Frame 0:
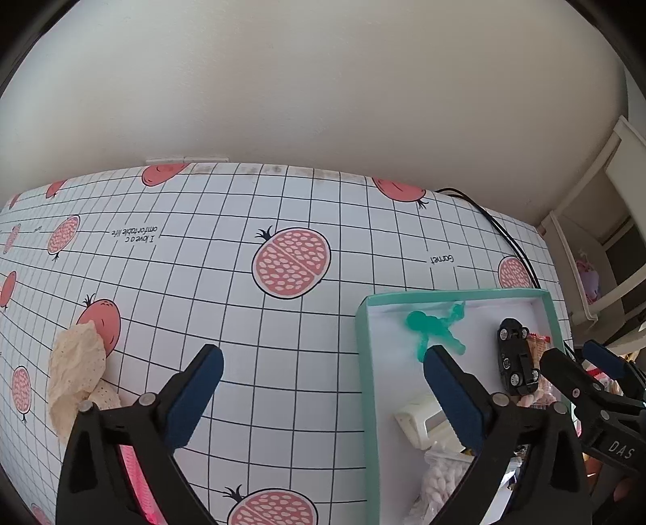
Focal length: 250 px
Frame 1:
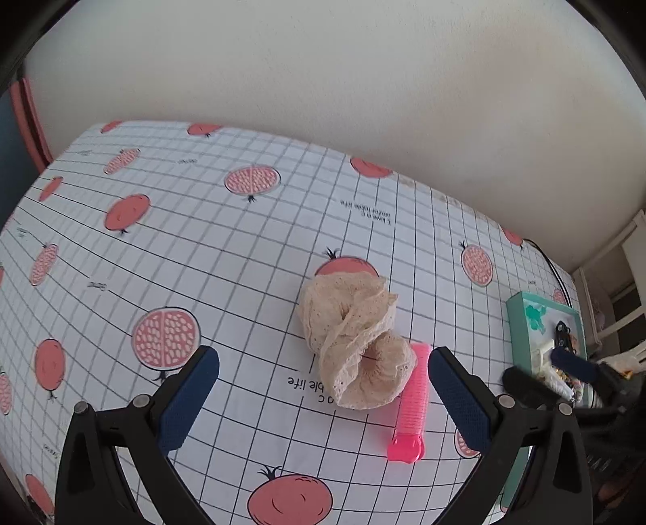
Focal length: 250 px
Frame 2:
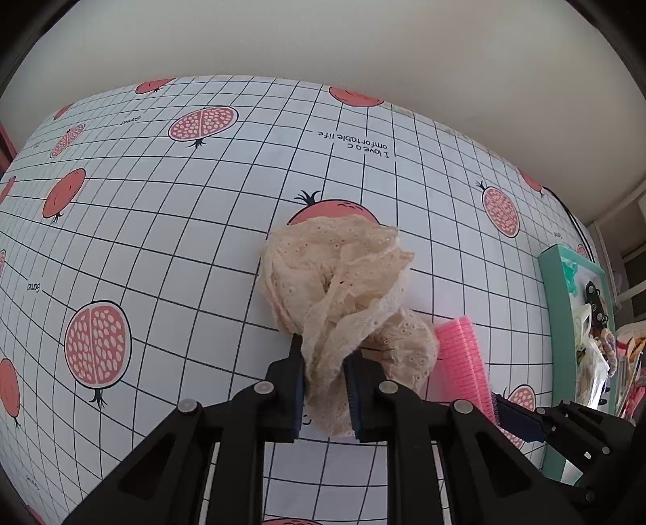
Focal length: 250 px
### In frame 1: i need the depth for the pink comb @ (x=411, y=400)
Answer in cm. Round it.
17 centimetres

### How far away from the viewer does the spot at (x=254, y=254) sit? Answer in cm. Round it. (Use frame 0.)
20 centimetres

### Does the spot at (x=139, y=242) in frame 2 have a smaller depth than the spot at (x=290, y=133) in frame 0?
Yes

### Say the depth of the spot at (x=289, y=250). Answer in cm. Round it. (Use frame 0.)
21 centimetres

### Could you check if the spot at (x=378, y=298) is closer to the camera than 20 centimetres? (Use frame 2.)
Yes

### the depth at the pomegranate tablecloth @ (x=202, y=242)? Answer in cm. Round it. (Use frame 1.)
24 centimetres

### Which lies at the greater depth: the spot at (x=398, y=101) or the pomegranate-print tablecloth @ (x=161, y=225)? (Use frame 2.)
The spot at (x=398, y=101)

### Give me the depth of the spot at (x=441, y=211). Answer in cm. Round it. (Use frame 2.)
19 centimetres

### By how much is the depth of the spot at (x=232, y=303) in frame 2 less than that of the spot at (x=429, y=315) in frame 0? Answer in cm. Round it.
5 centimetres

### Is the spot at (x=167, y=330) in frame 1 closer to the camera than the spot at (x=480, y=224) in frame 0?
Yes

